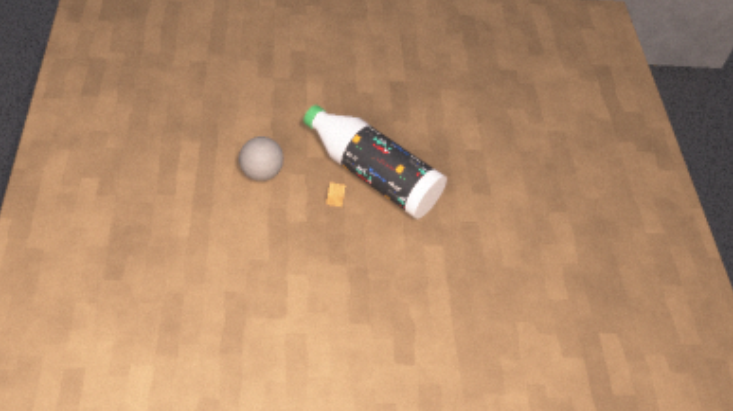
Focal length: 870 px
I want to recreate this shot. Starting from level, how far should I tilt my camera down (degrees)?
50
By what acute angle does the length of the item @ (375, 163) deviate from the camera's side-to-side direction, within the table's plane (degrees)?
40
